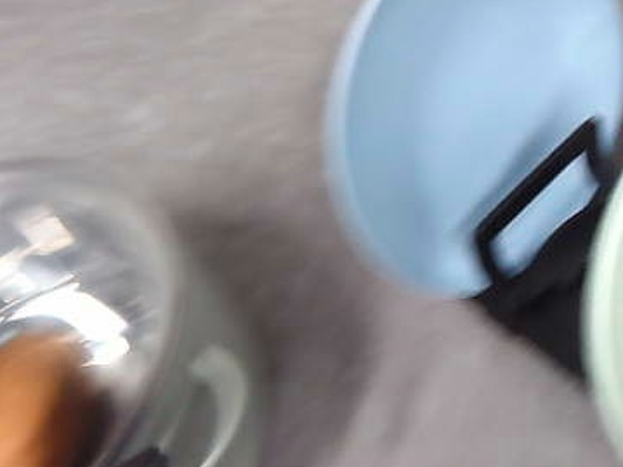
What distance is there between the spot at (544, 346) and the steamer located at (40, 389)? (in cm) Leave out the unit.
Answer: 26.8
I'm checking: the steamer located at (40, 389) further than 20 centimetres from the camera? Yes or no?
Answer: yes
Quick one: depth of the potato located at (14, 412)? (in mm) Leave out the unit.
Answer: 411
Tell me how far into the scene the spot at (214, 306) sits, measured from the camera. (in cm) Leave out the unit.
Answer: 43.3
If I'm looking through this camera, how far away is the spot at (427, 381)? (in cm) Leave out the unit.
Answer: 45.5
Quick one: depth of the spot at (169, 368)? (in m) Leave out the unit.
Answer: 0.359
